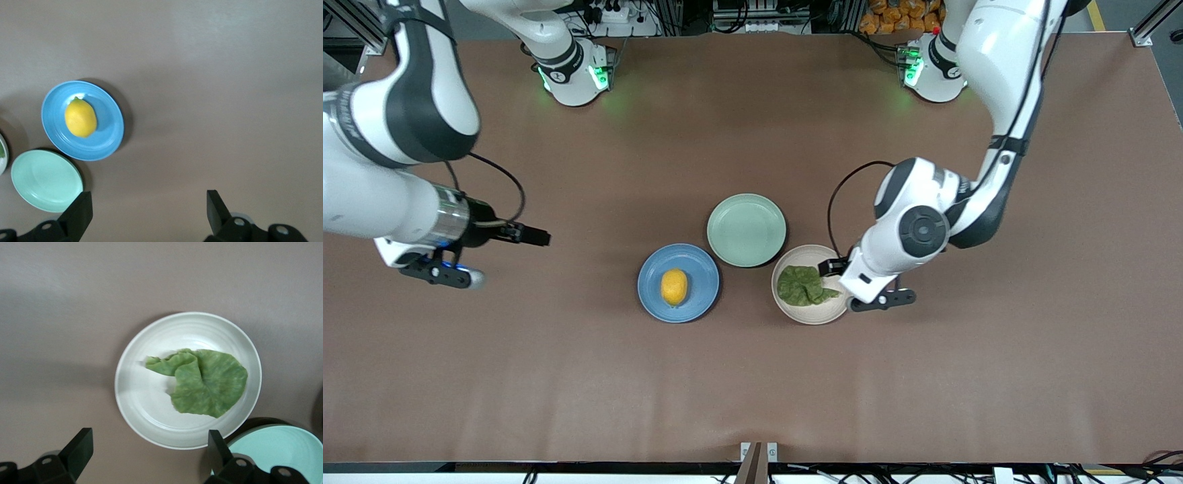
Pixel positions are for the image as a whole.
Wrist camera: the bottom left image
Input: How far into the scene is the beige plate at <147, 409>, counting from the camera in inches?
Output: Roughly 11.2 in.
Input: depth from camera for the lettuce at <207, 380>
In inches, please.
Output: Roughly 10.7 in.
Input: Depth reading at the spot at pixel <296, 382> in inches?
Output: Roughly 11.8 in.
Input: depth from camera for the spot at pixel <213, 402>
In inches, please.
Output: Roughly 11.3 in.
Input: If I'm looking through this camera, how far away is the spot at pixel <205, 417> in inches?
Output: Roughly 11.7 in.
Input: Of the spot at pixel <135, 264> and the spot at pixel <175, 423>, which one is farther from the camera?
Output: The spot at pixel <175, 423>.
Input: The spot at pixel <139, 417>: more than 6 in from the lens or not? Yes or no?
Output: Yes.
Input: Distance from camera to the spot at pixel <253, 265>: does it exceed 7 in? Yes or no?
Output: Yes.
